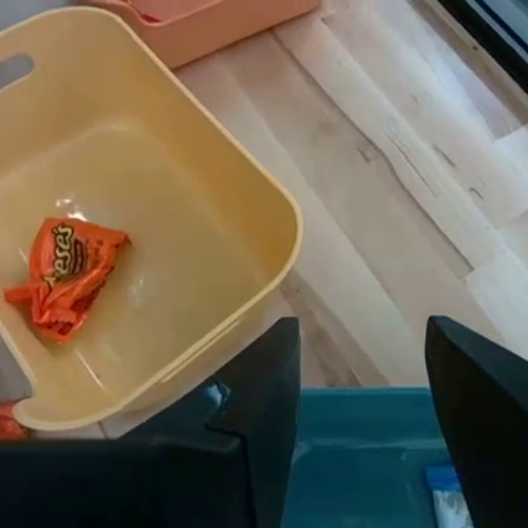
the on-screen vertical direction for getting the orange packet at x=74, y=254 to the yellow bin at x=93, y=144 is up
Answer: to be horizontally centred in the photo, the orange packet at x=74, y=254 moves right.
In image coordinates, the gripper lies on the following side of the yellow bin at x=93, y=144: right.
